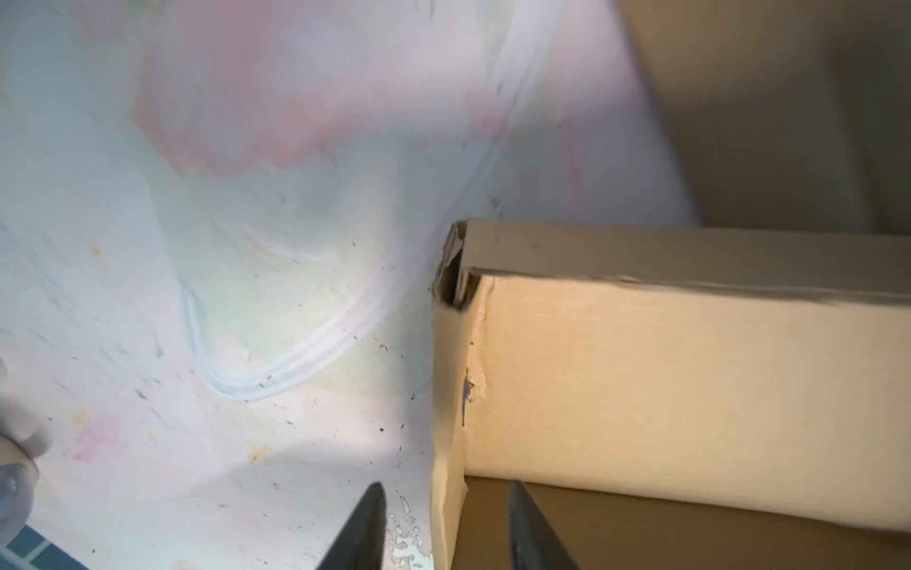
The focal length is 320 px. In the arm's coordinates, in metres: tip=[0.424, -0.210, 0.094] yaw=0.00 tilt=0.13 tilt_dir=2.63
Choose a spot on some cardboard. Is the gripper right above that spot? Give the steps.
Cardboard: pixel (675, 365)
Spot straight below the gripper: (457, 348)
Offset right in the image ≈ 0.102 m
Offset up in the image ≈ 0.004 m
Image right, in the arm's axes = (cos(yaw), sin(yaw)) = (cos(0.00), sin(0.00)) = (1.000, 0.000)
Image up, in the arm's axes = (-sin(yaw), cos(yaw)) = (0.000, 1.000)
Move = offset right × image right + offset up × image up = 0.102 × (1.000, 0.000) + 0.004 × (0.000, 1.000) = (0.102, 0.004) m
Target = tip + move = (0.424, -0.210) + (0.102, 0.004) = (0.526, -0.206) m
Length of the move = √(0.102² + 0.004²) = 0.102 m
Lined up (within 0.02 m)? 0.102 ≥ 0.02, so no
